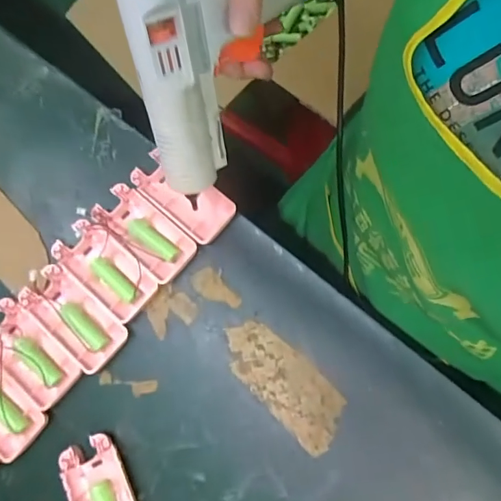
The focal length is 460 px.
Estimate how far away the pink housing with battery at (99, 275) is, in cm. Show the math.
Edges: (72, 224), (151, 298)
Physical size ≈ 9.4 cm
Size in the image = √((151 − 72)² + (298 − 224)²) = 108 px
Distance = focal length × physical size ÷ size in the image = 460 × 9.4 ÷ 108 = 40.0 cm
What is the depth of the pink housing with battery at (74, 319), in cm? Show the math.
Edges: (37, 272), (114, 356)
Physical size ≈ 9.6 cm
Size in the image = √((114 − 37)² + (356 − 272)²) = 114 px
Distance = focal length × physical size ÷ size in the image = 460 × 9.6 ÷ 114 = 38.7 cm
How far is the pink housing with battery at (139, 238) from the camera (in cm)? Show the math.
Edges: (111, 188), (188, 263)
Physical size ≈ 9.5 cm
Size in the image = √((188 − 111)² + (263 − 188)²) = 107 px
Distance = focal length × physical size ÷ size in the image = 460 × 9.5 ÷ 107 = 40.8 cm
